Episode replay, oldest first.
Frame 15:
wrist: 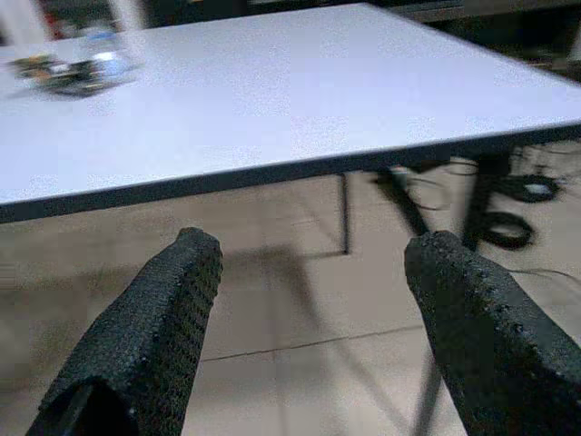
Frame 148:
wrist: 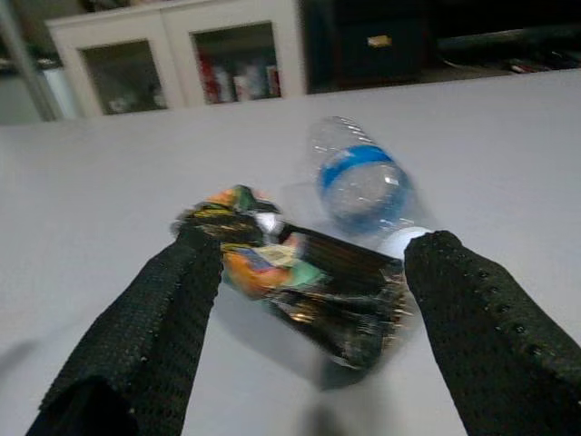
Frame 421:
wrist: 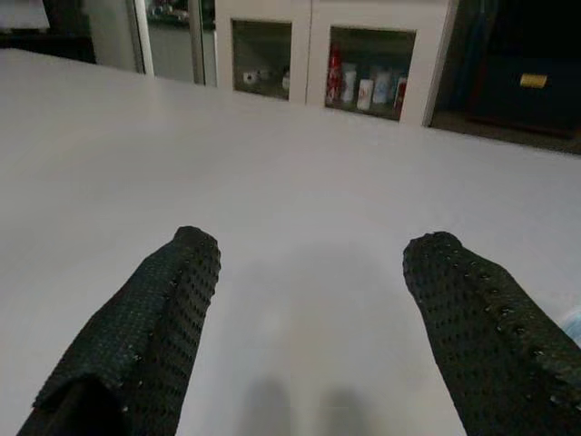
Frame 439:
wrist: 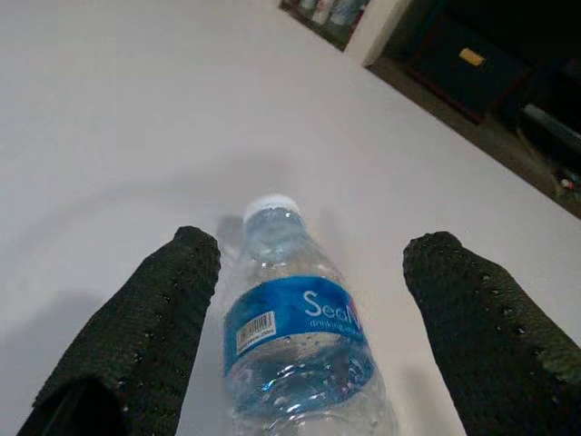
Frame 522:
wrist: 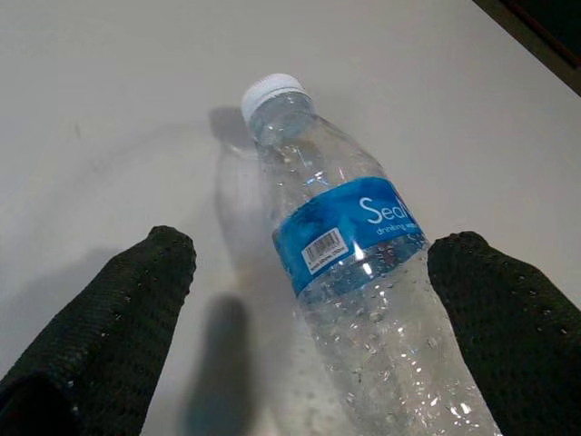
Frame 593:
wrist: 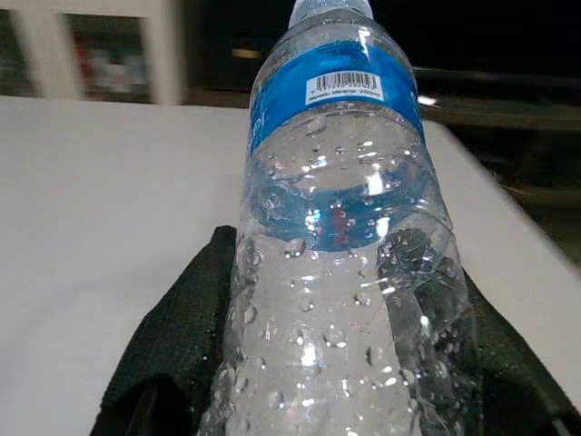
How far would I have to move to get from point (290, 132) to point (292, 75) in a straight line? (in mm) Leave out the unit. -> 18
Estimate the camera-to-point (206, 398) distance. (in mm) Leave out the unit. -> 63
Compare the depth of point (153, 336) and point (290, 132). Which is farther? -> point (290, 132)
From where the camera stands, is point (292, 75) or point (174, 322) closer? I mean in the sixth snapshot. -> point (174, 322)
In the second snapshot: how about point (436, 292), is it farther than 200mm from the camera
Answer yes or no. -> No.
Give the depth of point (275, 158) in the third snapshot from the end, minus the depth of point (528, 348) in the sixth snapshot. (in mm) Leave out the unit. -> 210
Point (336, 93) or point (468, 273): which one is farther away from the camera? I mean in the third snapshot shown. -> point (336, 93)
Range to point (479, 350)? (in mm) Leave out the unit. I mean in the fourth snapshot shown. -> 70
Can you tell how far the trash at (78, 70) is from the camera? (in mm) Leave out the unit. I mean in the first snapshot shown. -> 450
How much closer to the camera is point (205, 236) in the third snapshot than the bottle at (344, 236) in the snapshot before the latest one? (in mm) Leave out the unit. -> 22
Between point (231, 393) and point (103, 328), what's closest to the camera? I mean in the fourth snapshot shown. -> point (103, 328)
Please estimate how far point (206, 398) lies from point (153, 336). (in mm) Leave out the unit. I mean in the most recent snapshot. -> 14
